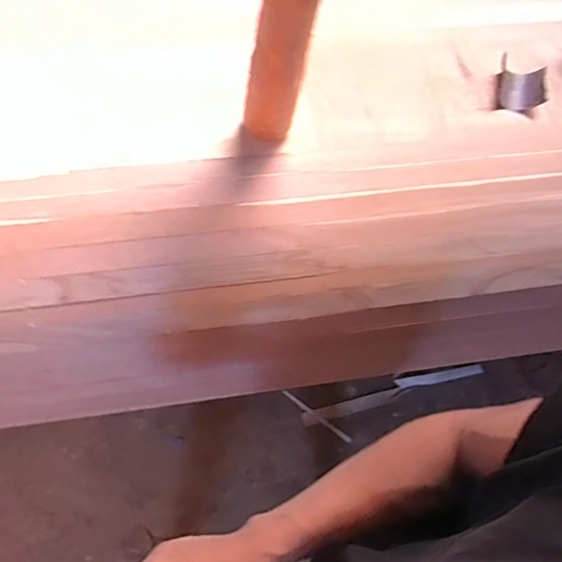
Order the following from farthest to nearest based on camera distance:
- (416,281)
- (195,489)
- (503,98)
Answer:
(195,489), (503,98), (416,281)

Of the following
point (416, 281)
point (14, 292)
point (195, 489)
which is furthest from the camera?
point (195, 489)

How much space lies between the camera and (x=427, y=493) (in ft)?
1.466

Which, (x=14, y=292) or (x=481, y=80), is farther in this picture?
(x=481, y=80)

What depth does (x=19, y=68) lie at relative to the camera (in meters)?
0.840

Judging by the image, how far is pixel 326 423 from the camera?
59.63 inches

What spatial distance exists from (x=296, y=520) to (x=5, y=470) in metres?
1.259

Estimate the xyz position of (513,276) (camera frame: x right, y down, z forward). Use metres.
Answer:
(0.390, -0.007, 0.862)

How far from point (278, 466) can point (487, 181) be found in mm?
1011

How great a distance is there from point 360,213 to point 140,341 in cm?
41.9

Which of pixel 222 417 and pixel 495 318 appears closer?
pixel 495 318

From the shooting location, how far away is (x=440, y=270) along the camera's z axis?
83.4cm

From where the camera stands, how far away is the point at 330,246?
77.9 cm

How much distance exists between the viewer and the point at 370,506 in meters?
0.453

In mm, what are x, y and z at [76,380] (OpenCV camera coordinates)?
(-351, 170, 767)

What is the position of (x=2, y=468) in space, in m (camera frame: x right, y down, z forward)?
(-0.835, 0.560, 1.319)

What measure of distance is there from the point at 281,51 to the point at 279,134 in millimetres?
146

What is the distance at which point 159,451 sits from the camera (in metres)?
1.386

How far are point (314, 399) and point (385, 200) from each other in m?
0.894

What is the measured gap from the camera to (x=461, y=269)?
33.17 inches

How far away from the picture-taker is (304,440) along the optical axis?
58.81 inches

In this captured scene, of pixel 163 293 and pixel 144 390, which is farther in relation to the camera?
pixel 144 390

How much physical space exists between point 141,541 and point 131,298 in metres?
0.946
